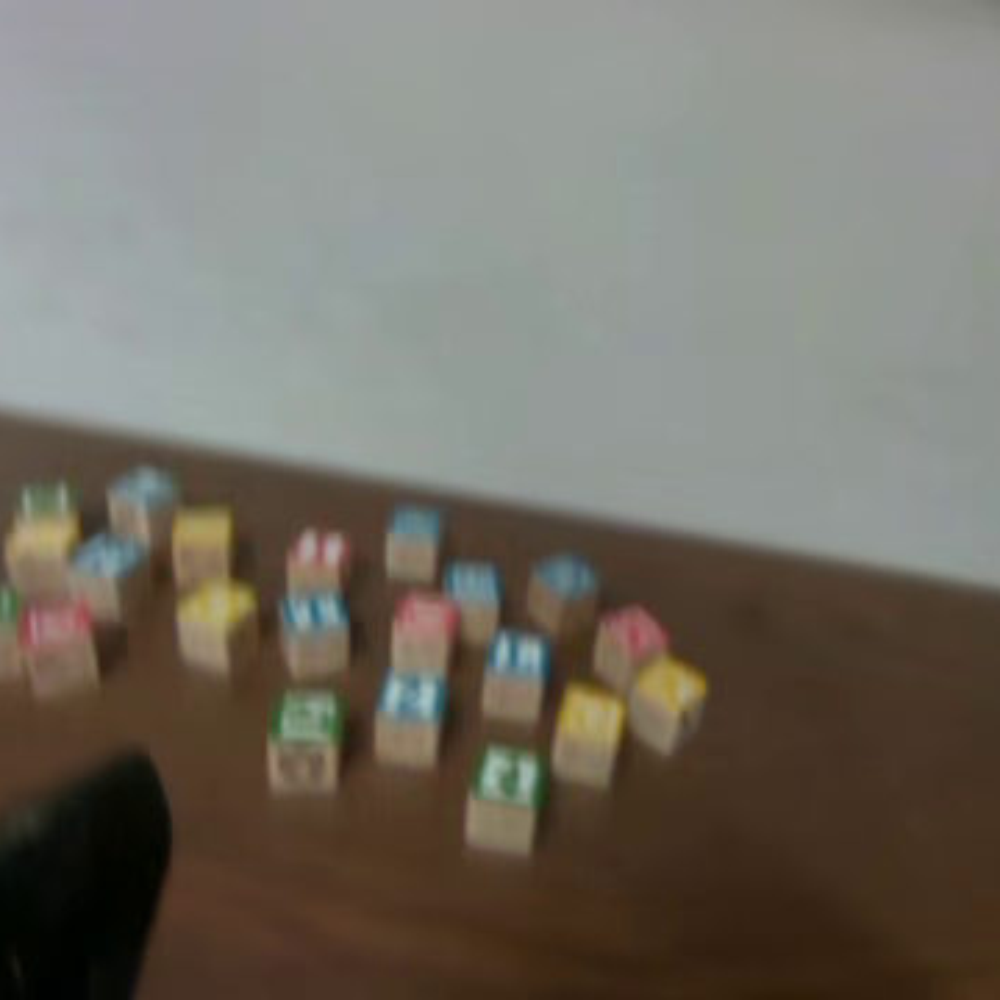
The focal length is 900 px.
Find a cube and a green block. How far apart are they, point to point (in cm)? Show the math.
Cube: pixel (515, 681), depth ~ 46.2 cm
Green block: pixel (509, 773), depth ~ 40.2 cm
Gap across the image ~ 2.9 cm
Depth gap = 46.2 - 40.2 = 6.0 cm
Distance = sqrt(gap across the image**2 + depth gap**2) = sqrt(2.9**2 + 6.0**2) = 6.7 cm
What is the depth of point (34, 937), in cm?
7.1
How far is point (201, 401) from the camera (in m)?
0.634
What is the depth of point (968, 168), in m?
0.521
